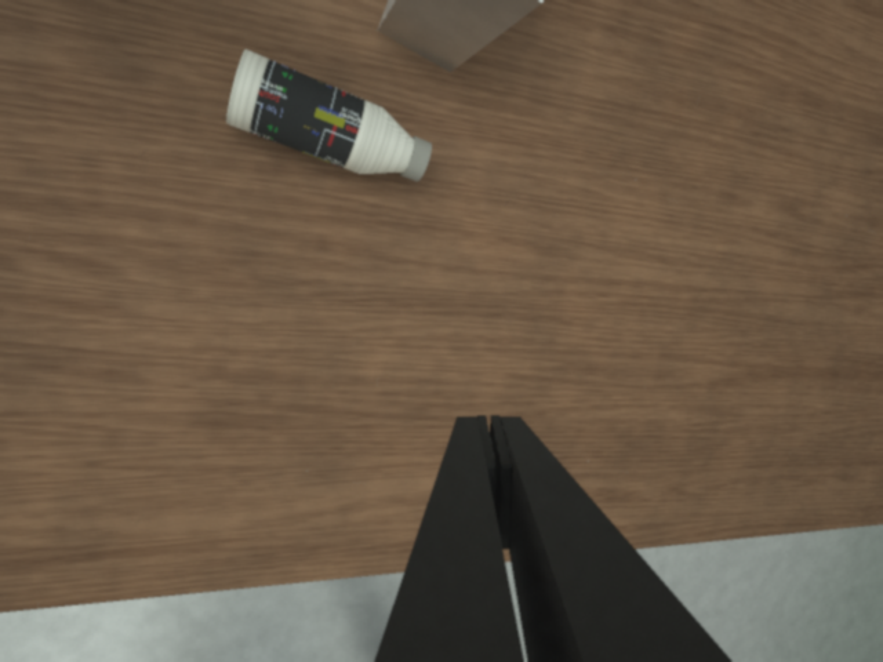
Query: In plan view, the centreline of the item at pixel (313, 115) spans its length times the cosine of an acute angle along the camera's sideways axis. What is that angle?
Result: 19°.
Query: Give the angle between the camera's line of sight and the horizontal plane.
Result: 68°.
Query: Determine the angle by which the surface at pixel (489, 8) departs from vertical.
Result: 0°.
